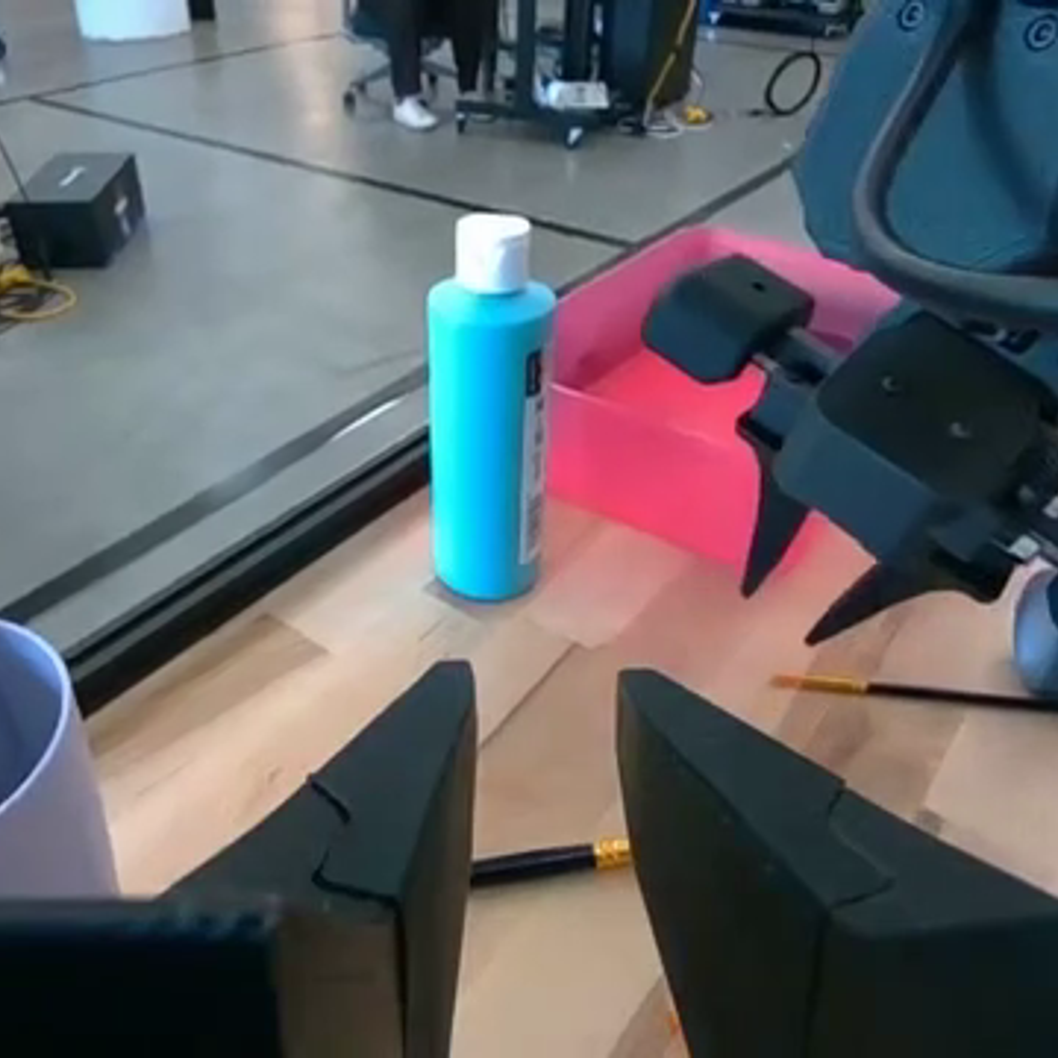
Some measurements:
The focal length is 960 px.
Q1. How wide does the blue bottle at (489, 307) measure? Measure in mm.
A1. Side to side, the width of the blue bottle at (489, 307) is about 46 millimeters.

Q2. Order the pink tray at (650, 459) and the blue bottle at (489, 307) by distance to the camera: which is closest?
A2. Of the blue bottle at (489, 307) and the pink tray at (650, 459), the one nearer the lens is the blue bottle.

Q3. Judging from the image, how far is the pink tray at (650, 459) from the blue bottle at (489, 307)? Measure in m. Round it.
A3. The pink tray at (650, 459) and the blue bottle at (489, 307) are 0.13 meters apart.

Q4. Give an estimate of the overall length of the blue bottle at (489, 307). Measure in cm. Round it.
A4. The estimate for the length of the blue bottle at (489, 307) is 16 centimeters.

